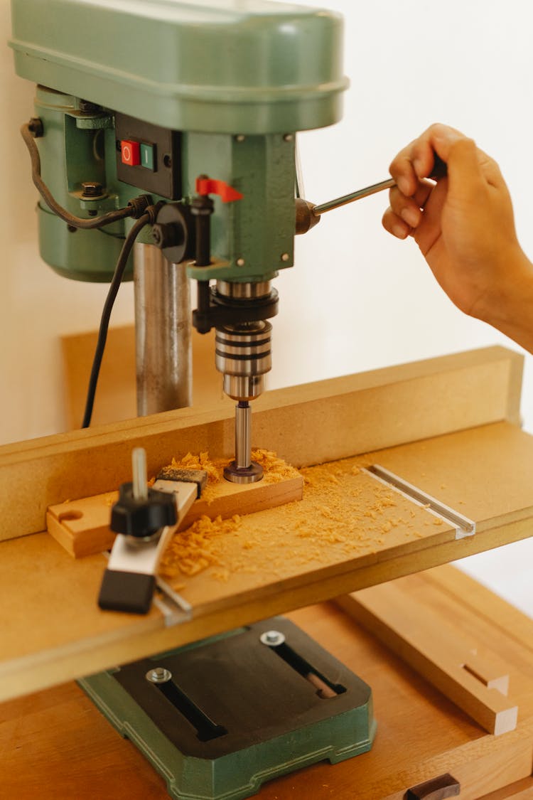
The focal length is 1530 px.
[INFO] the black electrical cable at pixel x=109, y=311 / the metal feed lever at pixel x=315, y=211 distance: 21.2 cm
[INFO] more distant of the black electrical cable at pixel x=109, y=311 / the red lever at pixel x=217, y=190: the black electrical cable
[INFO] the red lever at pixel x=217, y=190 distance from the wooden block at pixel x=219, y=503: 26.5 cm
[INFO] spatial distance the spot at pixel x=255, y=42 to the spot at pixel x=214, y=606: 39.6 cm
